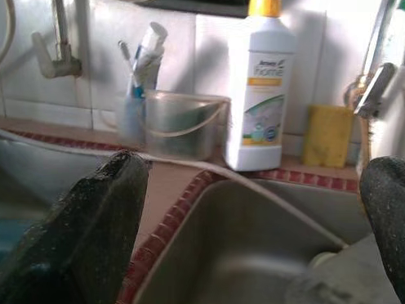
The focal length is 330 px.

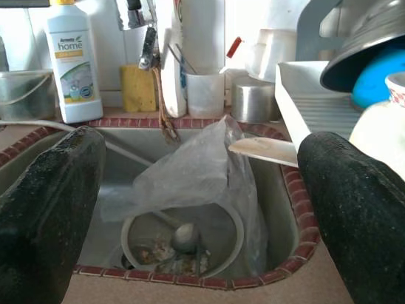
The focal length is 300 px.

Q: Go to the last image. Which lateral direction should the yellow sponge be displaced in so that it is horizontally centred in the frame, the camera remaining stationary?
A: Right.
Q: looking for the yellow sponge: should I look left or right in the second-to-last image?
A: Right.
